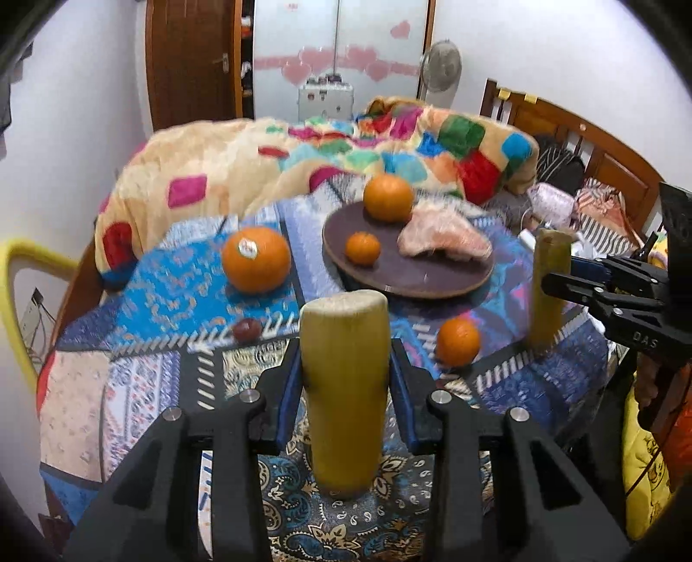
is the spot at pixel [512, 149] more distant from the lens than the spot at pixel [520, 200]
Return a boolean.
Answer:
False
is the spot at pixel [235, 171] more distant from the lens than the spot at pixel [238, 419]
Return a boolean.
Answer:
True
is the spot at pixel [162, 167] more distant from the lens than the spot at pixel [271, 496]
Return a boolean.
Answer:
True
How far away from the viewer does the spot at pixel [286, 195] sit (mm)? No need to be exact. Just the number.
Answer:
473
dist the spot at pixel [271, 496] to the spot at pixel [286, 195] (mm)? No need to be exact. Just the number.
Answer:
465
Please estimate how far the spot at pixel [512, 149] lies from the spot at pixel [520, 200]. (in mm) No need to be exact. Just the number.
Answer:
223
